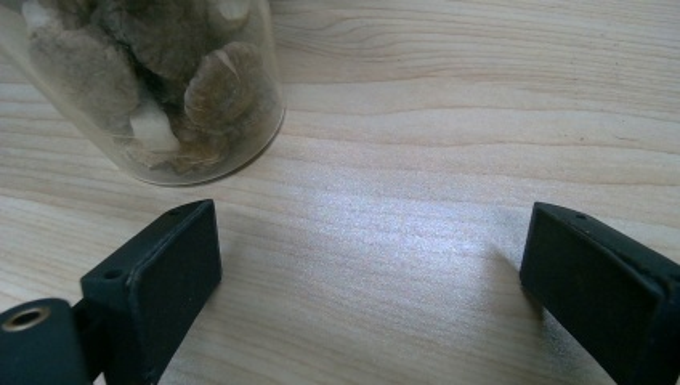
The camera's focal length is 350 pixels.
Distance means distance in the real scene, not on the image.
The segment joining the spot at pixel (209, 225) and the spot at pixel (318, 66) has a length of 86 mm.
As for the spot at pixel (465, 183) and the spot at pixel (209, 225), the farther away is the spot at pixel (465, 183).
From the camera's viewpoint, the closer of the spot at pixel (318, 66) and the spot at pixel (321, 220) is the spot at pixel (321, 220).
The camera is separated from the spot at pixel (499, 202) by 110 mm.
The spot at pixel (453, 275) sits 99 mm from the camera.
